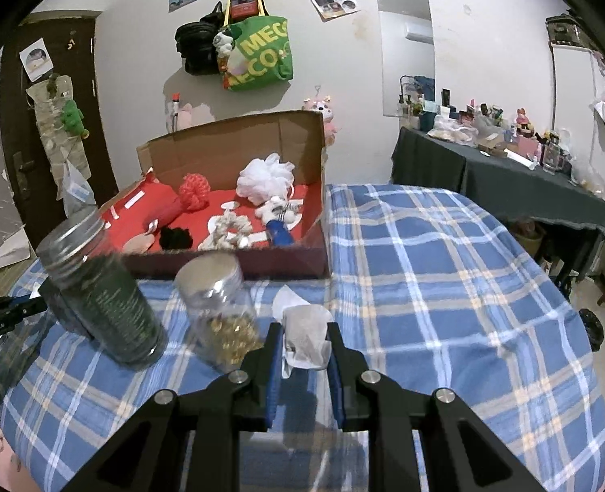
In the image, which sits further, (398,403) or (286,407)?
(286,407)

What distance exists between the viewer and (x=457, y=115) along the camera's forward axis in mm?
924

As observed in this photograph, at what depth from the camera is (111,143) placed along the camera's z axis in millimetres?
1215

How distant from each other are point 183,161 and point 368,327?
1.475ft

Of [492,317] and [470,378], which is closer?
[470,378]

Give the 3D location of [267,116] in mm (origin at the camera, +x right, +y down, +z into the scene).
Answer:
(-60, -227, 386)

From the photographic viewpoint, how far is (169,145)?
0.42m

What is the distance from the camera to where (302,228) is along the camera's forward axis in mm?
318

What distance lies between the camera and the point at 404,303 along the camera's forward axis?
0.20m

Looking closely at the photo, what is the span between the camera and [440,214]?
1.091ft

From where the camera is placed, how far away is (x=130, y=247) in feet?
0.98

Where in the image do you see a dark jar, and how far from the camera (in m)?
(107, 298), 0.124 m

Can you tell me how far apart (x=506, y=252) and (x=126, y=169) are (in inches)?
74.72

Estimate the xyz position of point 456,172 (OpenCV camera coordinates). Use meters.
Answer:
(0.475, -0.238, 0.641)

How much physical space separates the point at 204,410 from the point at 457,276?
25.8 cm

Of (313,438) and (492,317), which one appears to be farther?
(492,317)

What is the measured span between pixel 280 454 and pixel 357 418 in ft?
0.29

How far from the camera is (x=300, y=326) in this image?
11.7 centimetres

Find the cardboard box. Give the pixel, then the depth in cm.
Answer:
[237,135], 40.9 cm

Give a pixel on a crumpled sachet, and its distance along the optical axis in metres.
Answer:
(306, 336), 0.112 metres
